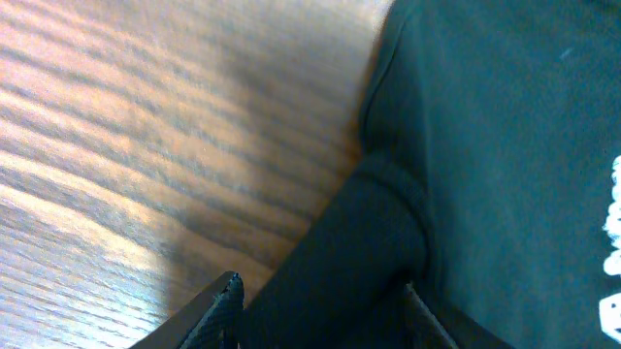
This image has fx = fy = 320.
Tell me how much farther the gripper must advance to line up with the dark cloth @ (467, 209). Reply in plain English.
The dark cloth @ (467, 209) is 49mm ahead.
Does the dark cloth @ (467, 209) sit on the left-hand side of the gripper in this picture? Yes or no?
no
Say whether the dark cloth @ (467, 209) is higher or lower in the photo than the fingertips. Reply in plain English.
In the photo, the dark cloth @ (467, 209) appears higher than the fingertips.
